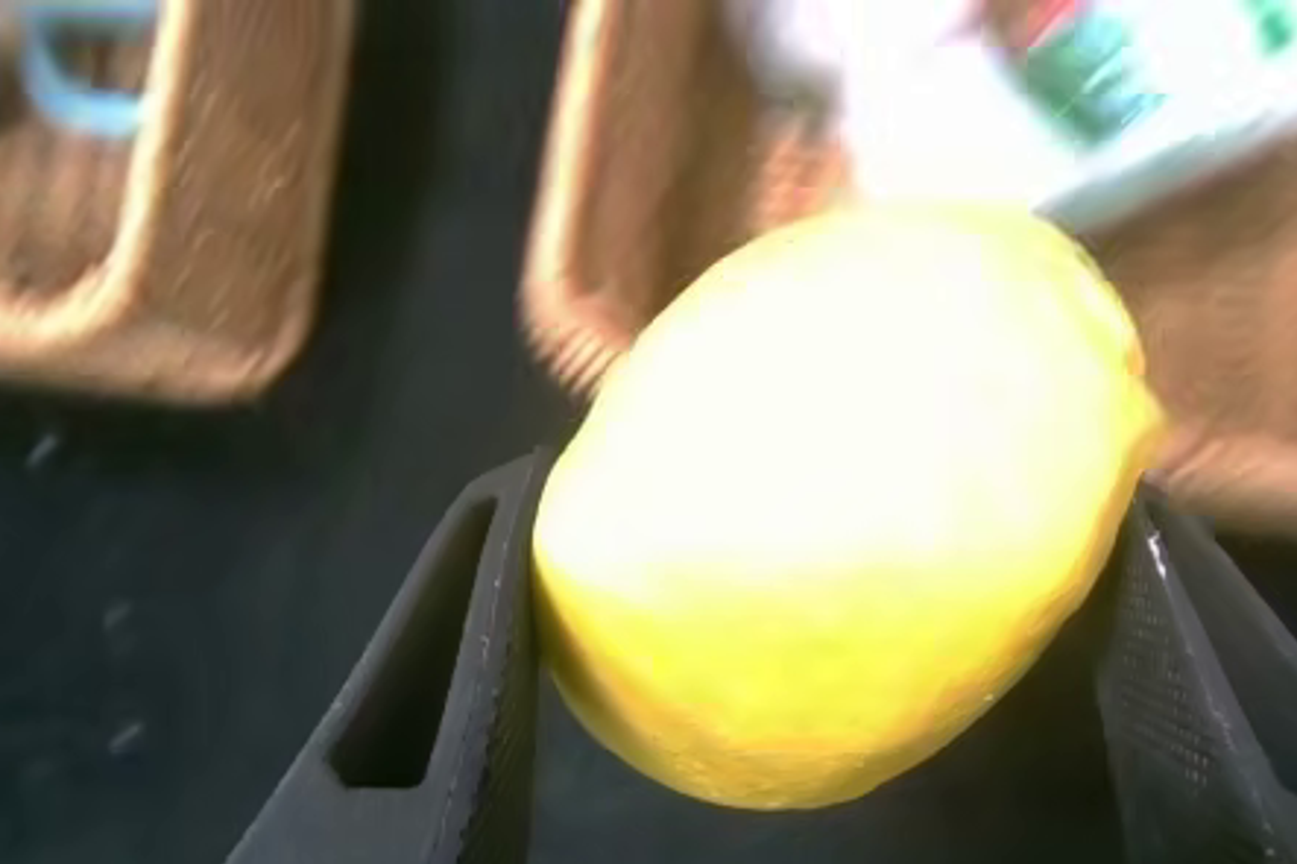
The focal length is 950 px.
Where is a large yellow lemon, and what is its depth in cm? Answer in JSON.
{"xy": [841, 487], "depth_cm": 9.6}
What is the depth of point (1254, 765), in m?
0.087
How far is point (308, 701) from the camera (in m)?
0.273
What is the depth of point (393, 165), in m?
0.278
